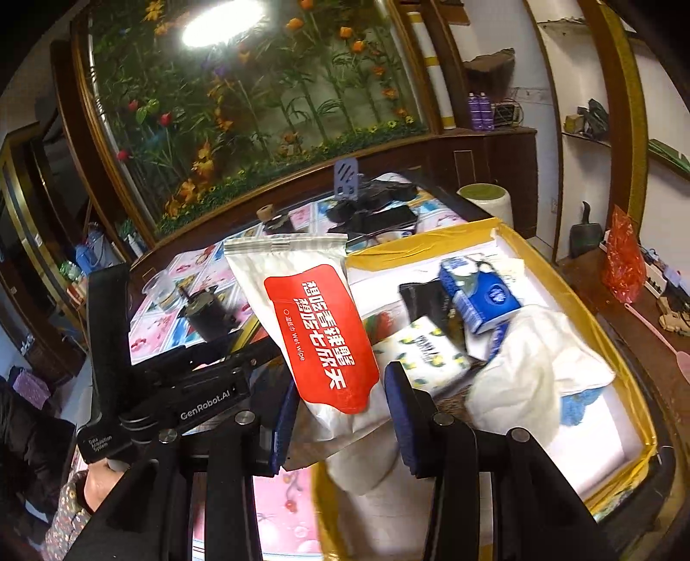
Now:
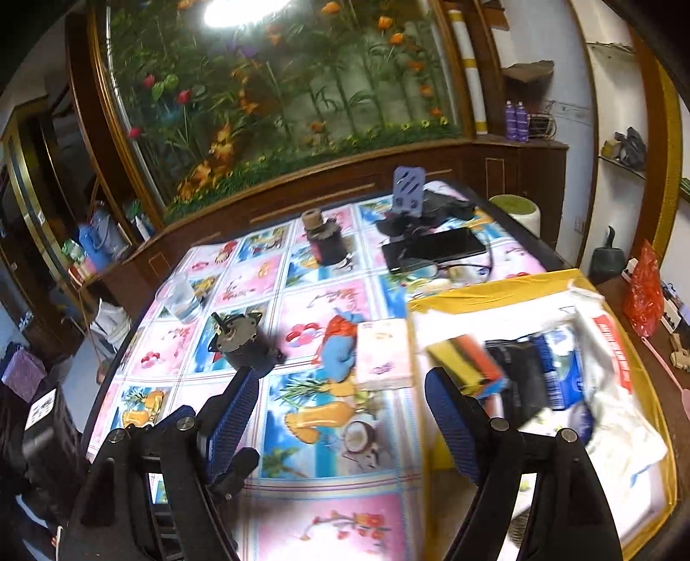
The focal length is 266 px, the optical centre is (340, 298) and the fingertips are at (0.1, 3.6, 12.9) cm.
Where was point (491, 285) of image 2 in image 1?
[407, 241]
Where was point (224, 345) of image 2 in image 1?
[188, 312]
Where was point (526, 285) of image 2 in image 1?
[444, 238]
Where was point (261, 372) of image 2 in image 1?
[219, 334]
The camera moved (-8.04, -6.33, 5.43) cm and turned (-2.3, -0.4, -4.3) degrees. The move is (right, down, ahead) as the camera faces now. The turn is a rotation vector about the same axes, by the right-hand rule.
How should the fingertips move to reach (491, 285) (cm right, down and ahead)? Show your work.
Same point in image 1: (407, 241)
Lens distortion: too large to triangulate
Estimated depth: about 26.1 cm
Right of the camera: about 16.8 cm
Down from the camera: about -1.4 cm
Offset = (right, down, depth) - fingertips = (16.8, -1.4, 26.1) - (0.1, 3.6, 12.9) = (16.7, -5.0, 13.2) cm
Between the fingers? no
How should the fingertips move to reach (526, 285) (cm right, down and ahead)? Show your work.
Same point in image 1: (444, 238)
Lens distortion: too large to triangulate
Estimated depth: about 25.4 cm
Right of the camera: about 21.7 cm
Down from the camera: about -1.4 cm
Offset = (right, down, depth) - fingertips = (21.7, -1.4, 25.4) - (0.1, 3.6, 12.9) = (21.6, -5.0, 12.5) cm
Between the fingers? no
